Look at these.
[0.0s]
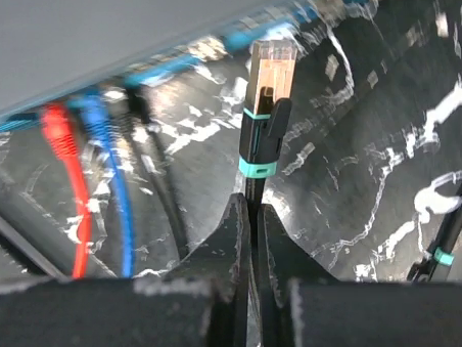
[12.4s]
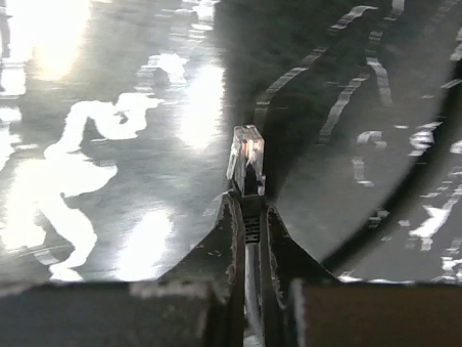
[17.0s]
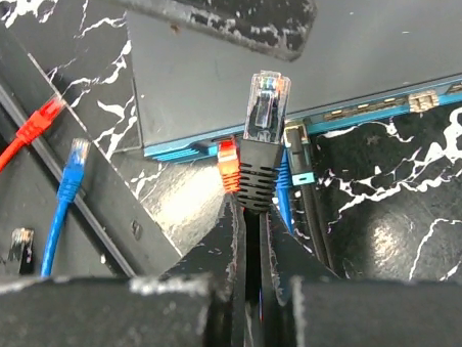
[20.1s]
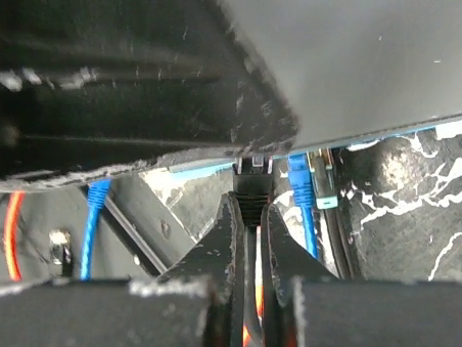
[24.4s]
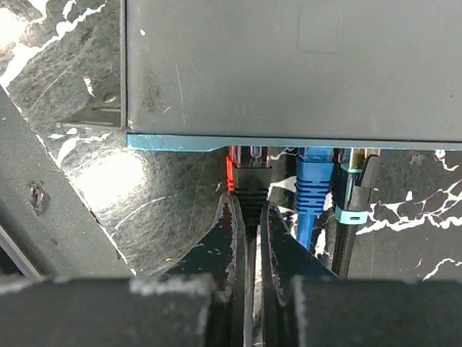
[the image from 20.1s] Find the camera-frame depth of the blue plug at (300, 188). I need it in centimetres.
The camera is 22.8 centimeters from the blue plug at (300, 188).
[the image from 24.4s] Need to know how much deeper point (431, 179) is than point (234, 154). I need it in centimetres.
Something like 4.5 centimeters.
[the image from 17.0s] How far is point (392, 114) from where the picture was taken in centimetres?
It's 22.2 centimeters away.
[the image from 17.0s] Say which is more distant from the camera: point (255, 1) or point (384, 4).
Point (384, 4) is deeper.
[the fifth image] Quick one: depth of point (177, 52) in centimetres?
11.4 centimeters from the camera.
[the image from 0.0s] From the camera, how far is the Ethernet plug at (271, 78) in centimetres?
Somewhere near 11.6 centimeters.
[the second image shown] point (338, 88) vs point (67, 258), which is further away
Point (67, 258) is the more distant one.
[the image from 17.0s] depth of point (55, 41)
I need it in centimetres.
Roughly 29.9 centimeters from the viewpoint.
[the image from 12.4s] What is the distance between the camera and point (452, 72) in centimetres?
I'd estimate 12.1 centimeters.
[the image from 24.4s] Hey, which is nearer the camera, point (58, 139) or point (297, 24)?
Point (297, 24) is nearer the lens.
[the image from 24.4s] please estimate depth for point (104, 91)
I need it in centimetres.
15.6 centimeters.
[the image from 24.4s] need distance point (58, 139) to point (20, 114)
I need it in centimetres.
Somewhere around 2.7 centimeters.
